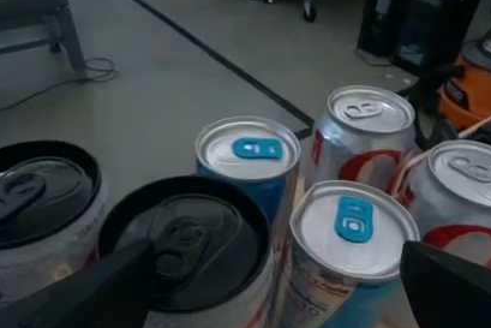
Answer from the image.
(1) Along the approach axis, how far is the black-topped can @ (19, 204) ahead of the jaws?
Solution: The black-topped can @ (19, 204): 25 mm.
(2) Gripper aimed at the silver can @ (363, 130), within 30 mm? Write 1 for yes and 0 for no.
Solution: 0
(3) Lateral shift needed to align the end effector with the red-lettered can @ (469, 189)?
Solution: For the red-lettered can @ (469, 189): 100 mm right.
